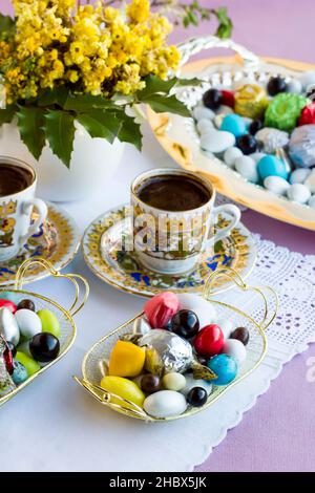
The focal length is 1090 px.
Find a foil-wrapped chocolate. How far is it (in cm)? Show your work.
Location: (170, 355)
Edges: (139, 339), (215, 377)
Span in pixels = √((215 − 139)² + (377 − 339)²) = 85 px
Real span ≈ 5.0 cm
Depth = focal length × real span ÷ span in pixels = 1090 × 5.0 ÷ 85 = 64.1 cm
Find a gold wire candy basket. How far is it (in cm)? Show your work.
Location: (224, 309)
Edges: (85, 389), (276, 307)
Span in pixels = √((276 − 85)² + (389 − 307)²) = 208 px
Real span ≈ 12.7 cm
Depth = focal length × real span ÷ span in pixels = 1090 × 12.7 ÷ 208 = 66.6 cm
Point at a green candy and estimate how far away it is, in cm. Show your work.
Location: (285, 111)
Edges: (266, 126), (302, 95)
Span in pixels = √((302 − 266)² + (126 − 95)²) = 48 px
Real span ≈ 4.0 cm
Depth = focal length × real span ÷ span in pixels = 1090 × 4.0 ÷ 48 = 90.8 cm
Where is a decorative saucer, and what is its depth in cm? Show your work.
Location: (153, 281)
Edges: (84, 254), (254, 262)
Span in pixels = √((254 − 84)² + (262 − 254)²) = 170 px
Real span ≈ 11.9 cm
Depth = focal length × real span ÷ span in pixels = 1090 × 11.9 ÷ 170 = 76.3 cm
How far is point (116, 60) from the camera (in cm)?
74.9
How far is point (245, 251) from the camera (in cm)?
76.8
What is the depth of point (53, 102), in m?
0.76
